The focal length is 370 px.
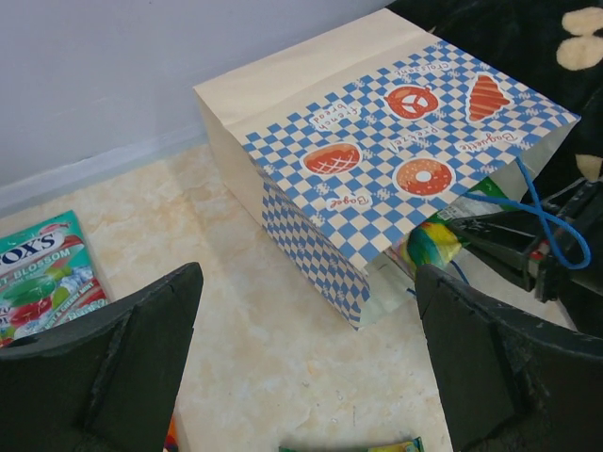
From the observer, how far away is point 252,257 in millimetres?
467

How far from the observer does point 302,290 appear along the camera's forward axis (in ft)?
1.48

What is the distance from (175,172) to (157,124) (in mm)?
77

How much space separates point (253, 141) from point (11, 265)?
327 mm

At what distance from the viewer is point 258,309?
43.8 centimetres

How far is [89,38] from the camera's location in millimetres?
392

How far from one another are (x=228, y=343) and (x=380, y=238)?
0.780ft

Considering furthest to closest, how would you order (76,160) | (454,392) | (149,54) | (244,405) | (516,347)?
(76,160) > (149,54) > (244,405) > (454,392) > (516,347)

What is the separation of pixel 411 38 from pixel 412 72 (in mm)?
70

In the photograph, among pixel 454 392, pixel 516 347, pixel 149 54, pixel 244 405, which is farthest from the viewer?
pixel 149 54

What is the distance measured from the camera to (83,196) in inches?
19.44

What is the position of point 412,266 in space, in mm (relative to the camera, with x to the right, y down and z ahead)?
(104, 39, 362)

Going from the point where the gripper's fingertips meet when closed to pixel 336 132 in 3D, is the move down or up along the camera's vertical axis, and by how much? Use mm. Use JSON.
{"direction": "up", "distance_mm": 109}

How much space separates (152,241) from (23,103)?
209mm

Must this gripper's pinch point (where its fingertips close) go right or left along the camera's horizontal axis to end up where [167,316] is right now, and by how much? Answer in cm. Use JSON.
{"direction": "left", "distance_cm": 4.4}

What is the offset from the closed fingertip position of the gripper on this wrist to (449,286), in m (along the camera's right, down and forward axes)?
(0.044, 0.000, -0.034)

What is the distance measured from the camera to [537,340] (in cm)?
7.3

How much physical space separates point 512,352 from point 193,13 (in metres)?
0.48

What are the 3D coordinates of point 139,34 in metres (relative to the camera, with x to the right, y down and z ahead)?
(-0.189, -0.219, 0.414)

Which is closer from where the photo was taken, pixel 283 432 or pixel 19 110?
pixel 283 432

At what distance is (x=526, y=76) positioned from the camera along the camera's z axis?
423mm

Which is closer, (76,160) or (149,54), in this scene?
(149,54)

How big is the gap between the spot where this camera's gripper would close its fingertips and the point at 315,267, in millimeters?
232

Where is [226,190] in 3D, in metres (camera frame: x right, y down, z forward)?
(-0.111, -0.050, 0.511)

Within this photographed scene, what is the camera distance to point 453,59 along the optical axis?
400mm

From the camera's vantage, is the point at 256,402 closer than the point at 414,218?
No

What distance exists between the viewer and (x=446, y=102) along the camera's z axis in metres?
0.36
